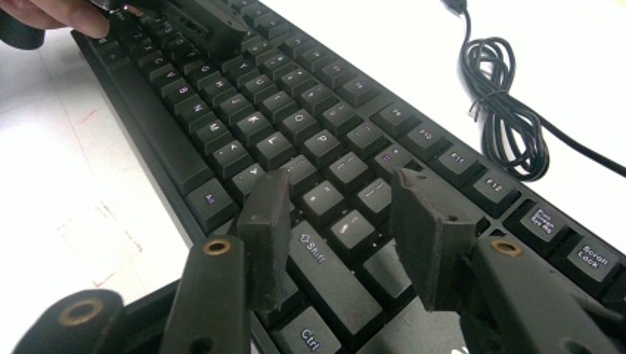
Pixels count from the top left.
Depth estimate for the spot at (301, 71), please. (in millimeters) Just the number.
186
Tell me if the spot at (511, 33) is nearer to the camera than 500 millimeters.
Yes
Can you tell how far the spot at (402, 123) is from the camera, in millimeters? Just the number.
159
